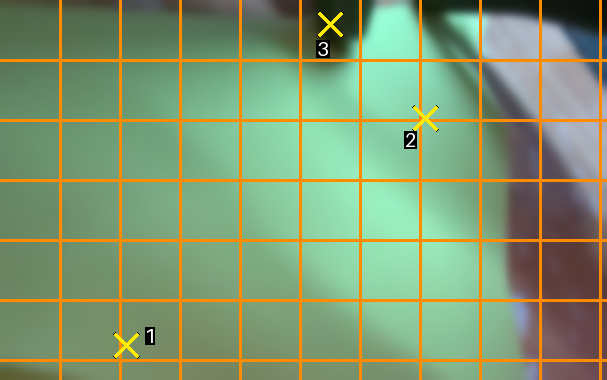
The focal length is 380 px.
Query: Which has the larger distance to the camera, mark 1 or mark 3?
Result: mark 3
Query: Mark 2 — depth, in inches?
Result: 4.2
